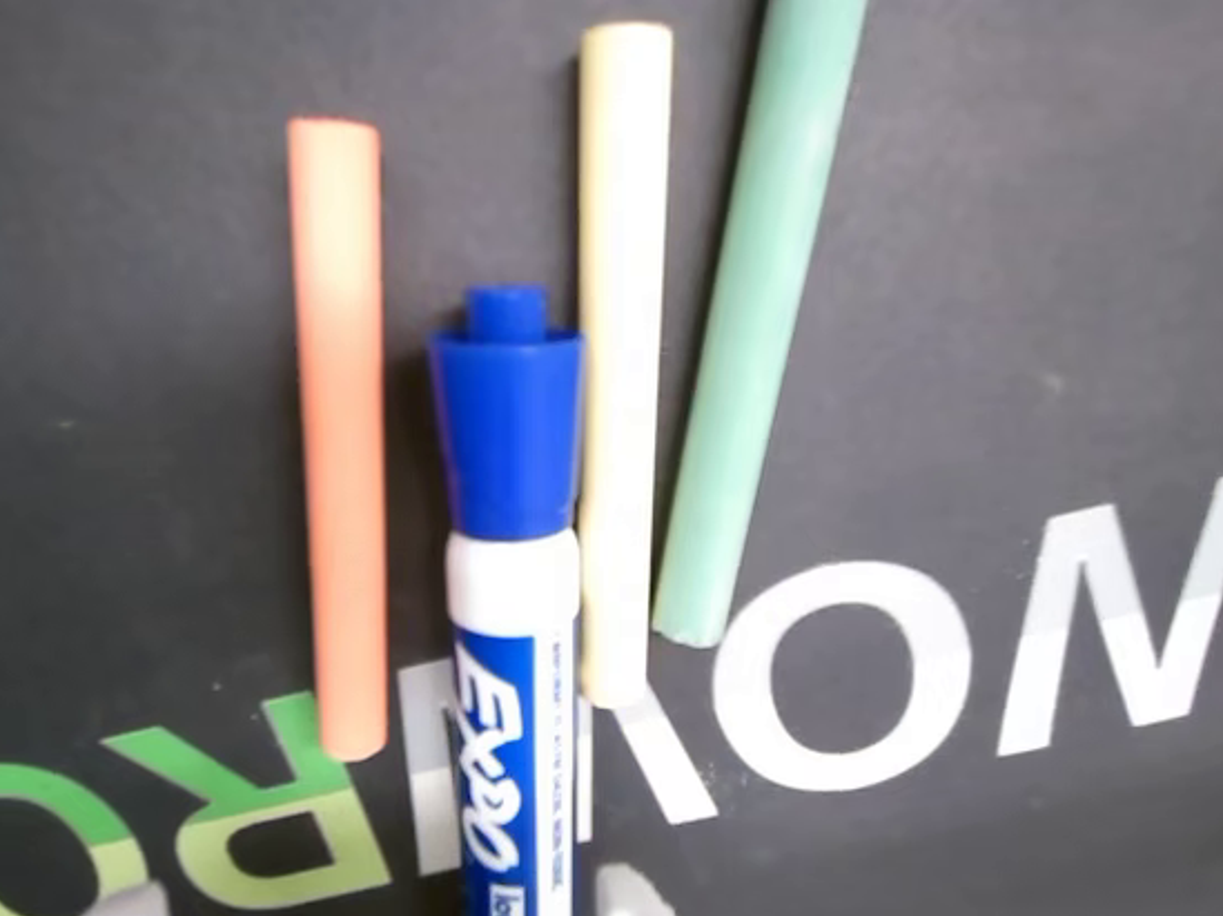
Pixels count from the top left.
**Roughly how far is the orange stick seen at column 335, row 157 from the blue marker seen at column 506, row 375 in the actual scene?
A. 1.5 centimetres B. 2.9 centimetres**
B

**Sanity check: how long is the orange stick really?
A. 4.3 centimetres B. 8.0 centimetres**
B

